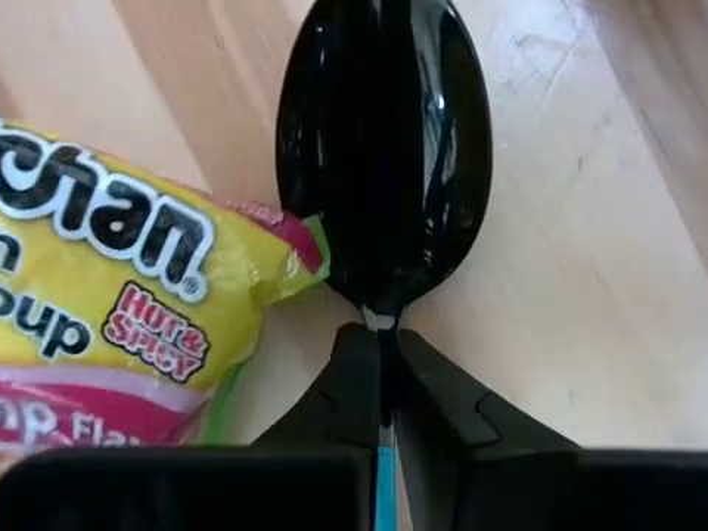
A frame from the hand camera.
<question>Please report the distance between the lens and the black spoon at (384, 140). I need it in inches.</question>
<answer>3.8 in</answer>
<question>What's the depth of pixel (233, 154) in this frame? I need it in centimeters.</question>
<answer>11.4 cm</answer>
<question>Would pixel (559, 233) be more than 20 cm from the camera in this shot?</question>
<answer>no</answer>
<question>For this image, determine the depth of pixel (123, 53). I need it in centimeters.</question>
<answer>11.6 cm</answer>
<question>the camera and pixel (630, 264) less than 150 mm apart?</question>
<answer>yes</answer>
